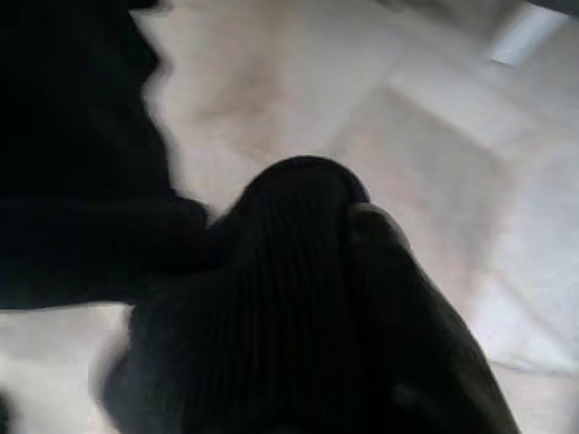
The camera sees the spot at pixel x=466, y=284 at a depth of 68.2 cm.
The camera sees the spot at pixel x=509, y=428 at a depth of 6.8 cm.
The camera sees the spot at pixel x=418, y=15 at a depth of 80.7 cm.
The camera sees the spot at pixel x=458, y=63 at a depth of 79.1 cm.
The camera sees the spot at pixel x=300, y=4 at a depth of 80.5 cm.
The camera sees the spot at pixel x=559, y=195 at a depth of 76.0 cm.
